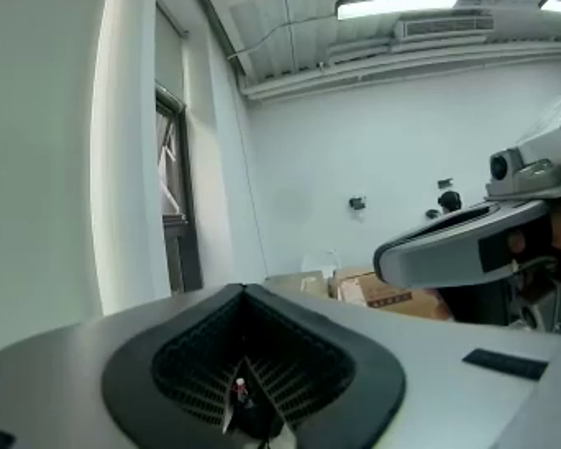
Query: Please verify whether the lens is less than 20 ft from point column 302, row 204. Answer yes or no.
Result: yes
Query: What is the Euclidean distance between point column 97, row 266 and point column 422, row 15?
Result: Best guess: 11.0 ft.
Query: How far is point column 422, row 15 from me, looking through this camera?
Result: Around 6.2 ft.
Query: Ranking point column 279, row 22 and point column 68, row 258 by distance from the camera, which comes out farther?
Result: Point column 279, row 22, by depth.
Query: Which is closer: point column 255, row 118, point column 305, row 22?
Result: The nearer one is point column 305, row 22.
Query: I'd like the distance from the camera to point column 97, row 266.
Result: The depth is 2.2 ft.
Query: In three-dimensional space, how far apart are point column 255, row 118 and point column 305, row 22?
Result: It comes to 4.3 ft.
